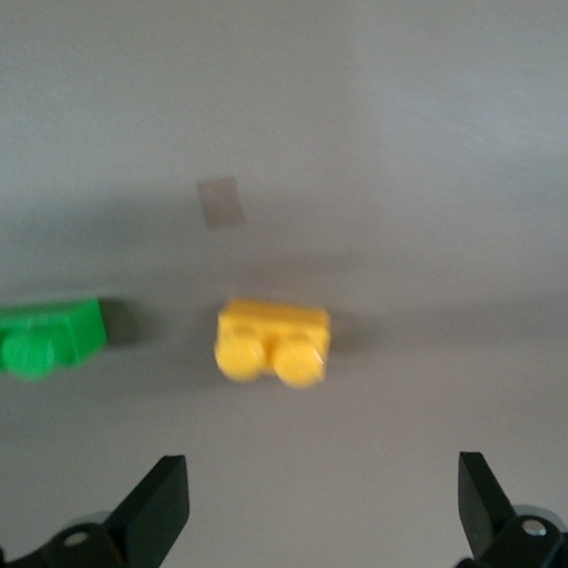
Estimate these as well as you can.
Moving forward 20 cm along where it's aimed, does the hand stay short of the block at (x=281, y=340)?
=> No.
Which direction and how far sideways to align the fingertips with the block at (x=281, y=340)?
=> Left 3.2 cm.
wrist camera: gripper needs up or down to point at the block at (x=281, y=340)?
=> Up.
